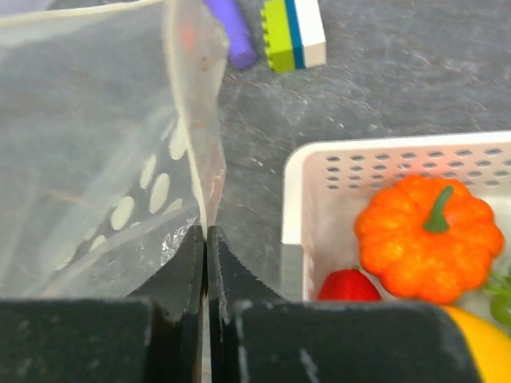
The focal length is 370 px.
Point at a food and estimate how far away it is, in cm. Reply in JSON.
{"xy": [428, 233], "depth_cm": 22.0}
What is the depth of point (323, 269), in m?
0.277
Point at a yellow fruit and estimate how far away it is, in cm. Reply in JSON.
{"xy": [508, 374], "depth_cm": 18.0}
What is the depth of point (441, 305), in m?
0.219
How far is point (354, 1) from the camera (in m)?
0.363
